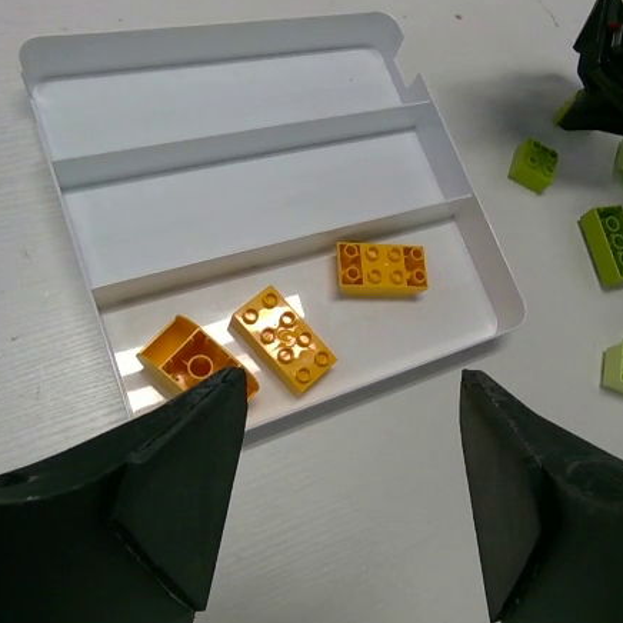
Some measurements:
Which would take fewer copies to span the length of a table: the white tray at <217, 152> or the small lime brick at <532, 169>? -> the white tray
Should a claim that the white tray at <217, 152> takes up more space than the small lime brick at <532, 169> be corrected? -> no
